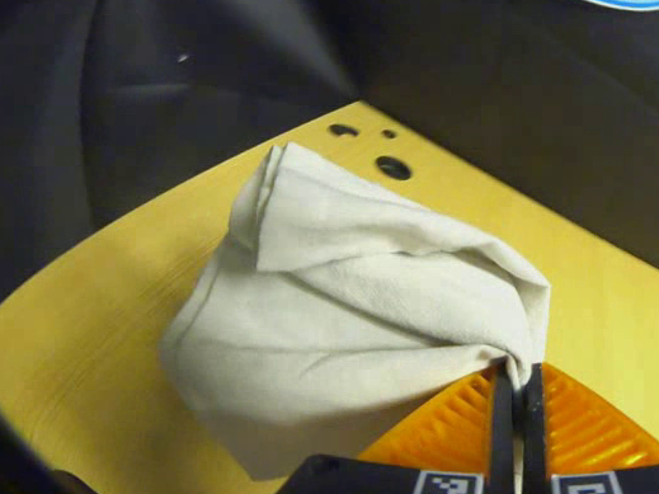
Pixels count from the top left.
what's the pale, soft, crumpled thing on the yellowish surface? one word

cloth

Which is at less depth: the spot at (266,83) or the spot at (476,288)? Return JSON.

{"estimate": "spot at (476,288)"}

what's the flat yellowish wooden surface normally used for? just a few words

working at or putting things on

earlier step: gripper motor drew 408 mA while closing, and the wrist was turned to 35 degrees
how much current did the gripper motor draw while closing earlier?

408 mA

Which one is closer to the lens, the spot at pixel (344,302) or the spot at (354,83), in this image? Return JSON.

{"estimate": "spot at pixel (344,302)"}

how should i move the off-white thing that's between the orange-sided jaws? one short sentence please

keep a firm pinch on the gathered end and lift it slowly so it doesn't slip or snag.

